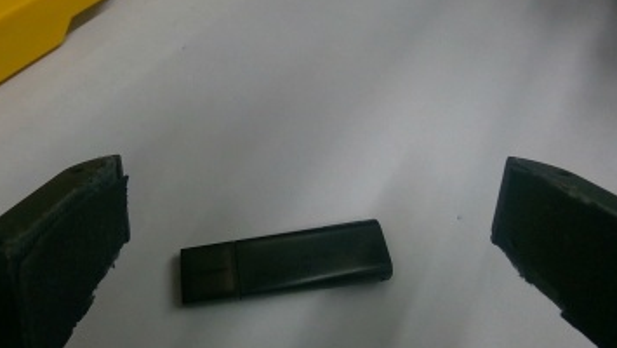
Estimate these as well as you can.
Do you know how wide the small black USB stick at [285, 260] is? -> 1.6 cm.
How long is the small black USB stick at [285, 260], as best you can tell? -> 6.1 cm.
